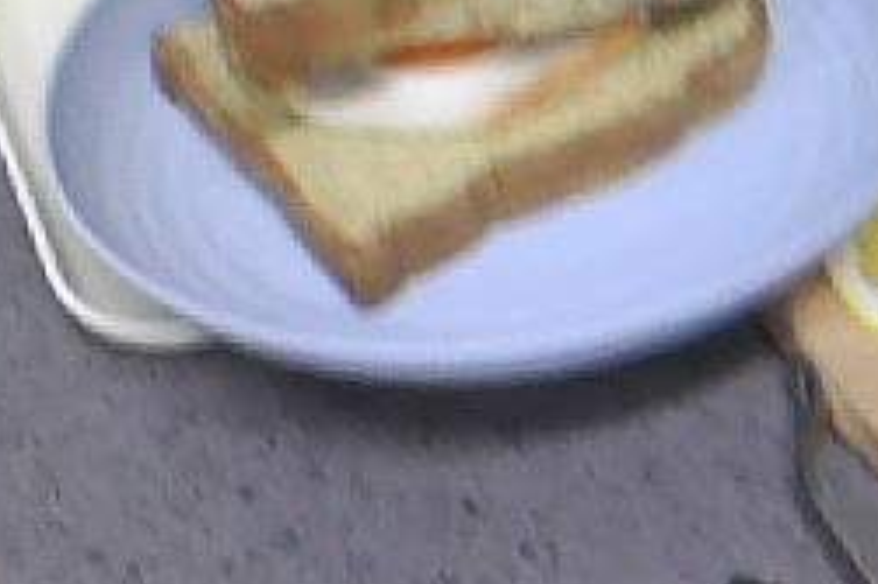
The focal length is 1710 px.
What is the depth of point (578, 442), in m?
0.411
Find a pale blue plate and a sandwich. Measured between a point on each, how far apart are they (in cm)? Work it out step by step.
Pale blue plate: at (606, 274), depth ≈ 40.8 cm
Sandwich: at (473, 19), depth ≈ 40.5 cm
Offset in the image plane ≈ 6.8 cm
Depth offset = 40.8 - 40.5 = 0.3 cm
Straight-line distance = √(offset in the image plane² + depth offset²) = √(6.8² + 0.3²) = 6.8 cm
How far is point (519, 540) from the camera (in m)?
0.396
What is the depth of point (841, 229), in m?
0.372
